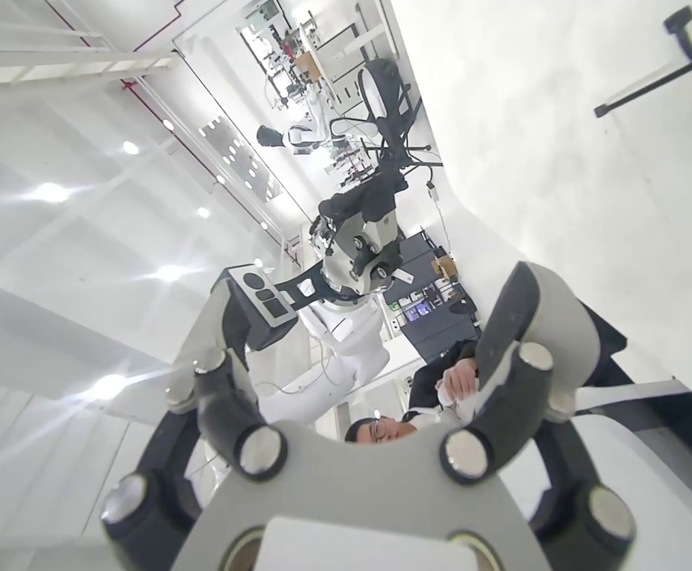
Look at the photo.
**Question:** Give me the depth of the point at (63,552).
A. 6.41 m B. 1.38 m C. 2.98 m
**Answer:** C

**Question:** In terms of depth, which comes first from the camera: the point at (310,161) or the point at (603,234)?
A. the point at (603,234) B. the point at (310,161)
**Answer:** A

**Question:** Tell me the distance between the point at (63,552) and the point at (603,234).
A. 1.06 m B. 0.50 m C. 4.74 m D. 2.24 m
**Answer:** C

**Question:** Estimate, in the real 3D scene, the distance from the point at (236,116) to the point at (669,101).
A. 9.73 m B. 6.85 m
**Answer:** B

